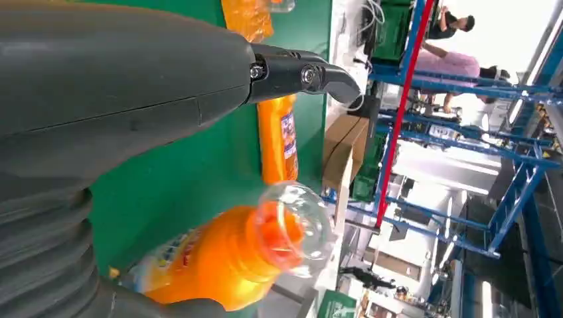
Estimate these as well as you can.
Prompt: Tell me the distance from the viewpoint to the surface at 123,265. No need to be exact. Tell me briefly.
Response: The distance from the camera to the surface at 123,265 is 374 mm.

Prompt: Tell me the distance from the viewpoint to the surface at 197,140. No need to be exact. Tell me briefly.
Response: The distance from the camera to the surface at 197,140 is 439 mm.

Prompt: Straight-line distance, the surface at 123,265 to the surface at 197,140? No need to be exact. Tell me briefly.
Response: Straight-line distance, the surface at 123,265 to the surface at 197,140: 198 mm.

